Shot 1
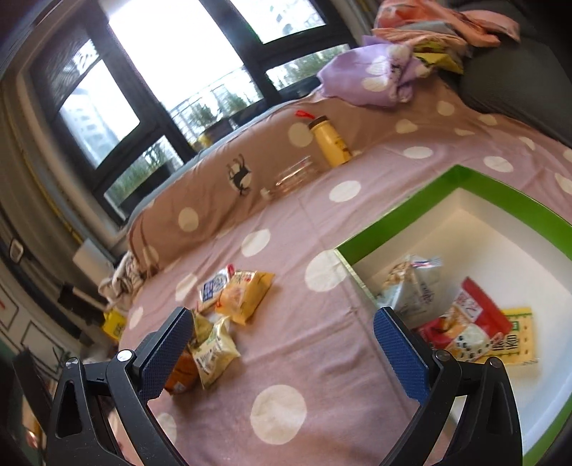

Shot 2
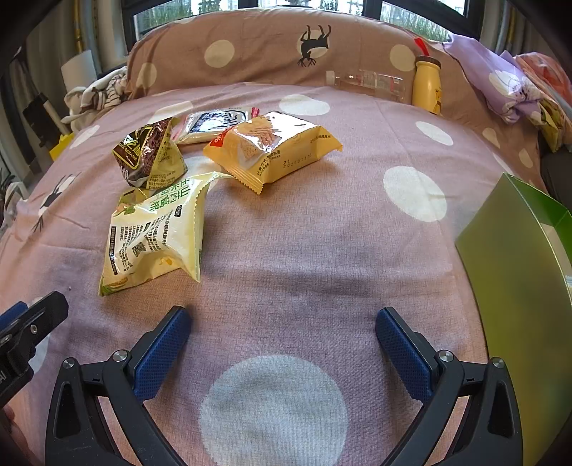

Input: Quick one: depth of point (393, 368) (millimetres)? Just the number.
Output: 88
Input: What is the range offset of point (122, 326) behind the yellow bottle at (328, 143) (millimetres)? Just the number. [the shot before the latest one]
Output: 235
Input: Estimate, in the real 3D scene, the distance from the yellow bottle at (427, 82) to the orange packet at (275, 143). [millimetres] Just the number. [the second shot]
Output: 428
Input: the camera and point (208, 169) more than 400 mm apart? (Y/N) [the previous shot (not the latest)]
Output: Y
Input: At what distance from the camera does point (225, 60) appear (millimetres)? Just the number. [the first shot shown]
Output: 884
